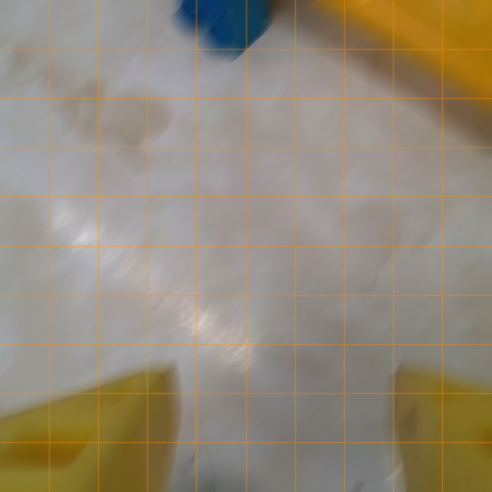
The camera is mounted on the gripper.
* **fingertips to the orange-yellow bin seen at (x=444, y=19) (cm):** 12
